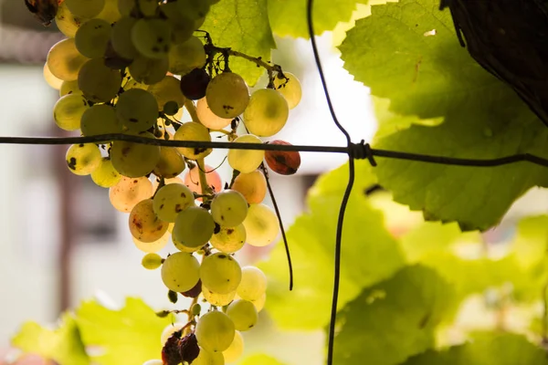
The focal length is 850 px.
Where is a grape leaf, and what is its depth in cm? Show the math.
Pixel: (320, 251)
Edge pixels: (283, 328), (374, 180)
Apparent size = sqrt((374 - 283)^2 + (328 - 180)^2) = 174 px
Real size ≈ 8.2 cm
Distance from the camera = focal length * real size / apparent size = 850 * 8.2 / 174 = 40.1 cm
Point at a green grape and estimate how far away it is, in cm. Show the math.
Pixel: (134, 157)
Edge pixels: (110, 158), (159, 154)
Apparent size = sqrt((159 - 110)^2 + (158 - 154)^2) = 49 px
Real size ≈ 1.5 cm
Distance from the camera = focal length * real size / apparent size = 850 * 1.5 / 49 = 26.0 cm
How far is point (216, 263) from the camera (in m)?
0.282
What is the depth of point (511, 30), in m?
0.258
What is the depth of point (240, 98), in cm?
27.6
